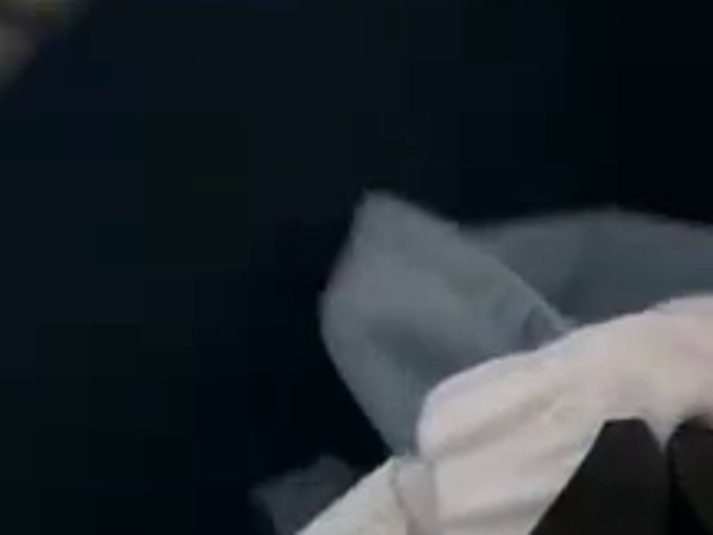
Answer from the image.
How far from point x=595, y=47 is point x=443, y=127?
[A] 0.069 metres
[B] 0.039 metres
A
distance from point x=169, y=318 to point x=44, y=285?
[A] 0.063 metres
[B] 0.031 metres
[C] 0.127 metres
B
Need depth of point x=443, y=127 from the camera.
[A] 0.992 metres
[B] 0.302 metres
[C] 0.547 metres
B
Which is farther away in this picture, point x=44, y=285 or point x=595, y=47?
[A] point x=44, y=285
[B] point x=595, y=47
B
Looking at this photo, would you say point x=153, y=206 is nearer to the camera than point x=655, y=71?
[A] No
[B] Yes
B
